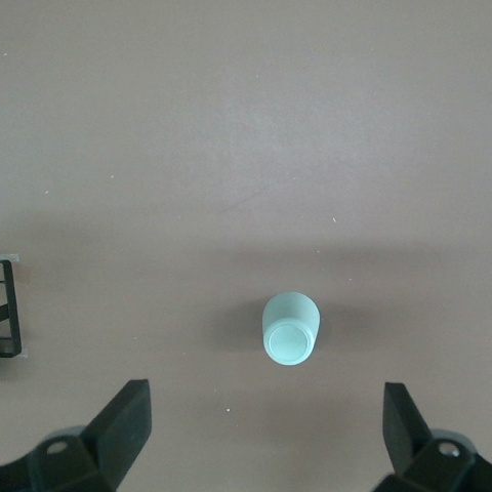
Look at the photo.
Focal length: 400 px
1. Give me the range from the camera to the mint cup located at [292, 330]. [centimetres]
43
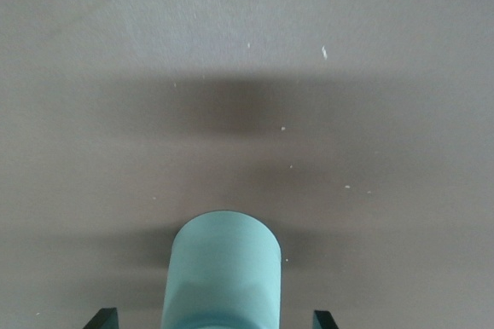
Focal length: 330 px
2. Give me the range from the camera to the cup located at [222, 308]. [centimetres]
14
